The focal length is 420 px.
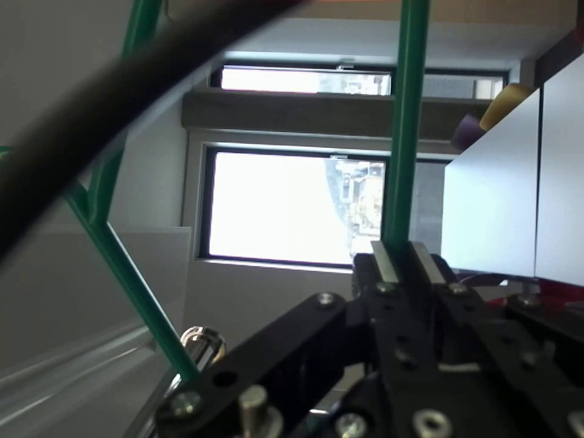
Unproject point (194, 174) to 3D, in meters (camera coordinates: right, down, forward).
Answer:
(-0.834, -0.385, 3.637)

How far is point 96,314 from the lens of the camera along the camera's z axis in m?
1.666

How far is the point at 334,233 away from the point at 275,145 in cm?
92.2

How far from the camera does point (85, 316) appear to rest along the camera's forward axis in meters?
1.604

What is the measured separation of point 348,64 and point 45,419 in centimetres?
334.1

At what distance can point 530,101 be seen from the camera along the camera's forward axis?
1.685 metres

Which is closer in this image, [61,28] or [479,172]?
[61,28]

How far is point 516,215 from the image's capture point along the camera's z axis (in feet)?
5.792

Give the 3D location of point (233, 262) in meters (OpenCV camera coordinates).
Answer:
(-0.491, 0.372, 3.593)

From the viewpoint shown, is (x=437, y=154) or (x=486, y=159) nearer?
(x=486, y=159)

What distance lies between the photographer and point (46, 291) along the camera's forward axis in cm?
138.1

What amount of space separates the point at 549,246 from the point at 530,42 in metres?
2.285

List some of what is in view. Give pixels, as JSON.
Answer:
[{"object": "green hanger", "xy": [408, 121]}, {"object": "blurred dark cable", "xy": [71, 139]}]

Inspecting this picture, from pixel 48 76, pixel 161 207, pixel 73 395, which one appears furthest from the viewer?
pixel 161 207

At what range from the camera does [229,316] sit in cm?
352.5

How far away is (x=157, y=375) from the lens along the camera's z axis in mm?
2306

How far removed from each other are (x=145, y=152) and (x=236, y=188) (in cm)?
110.4

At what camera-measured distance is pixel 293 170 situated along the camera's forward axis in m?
3.744
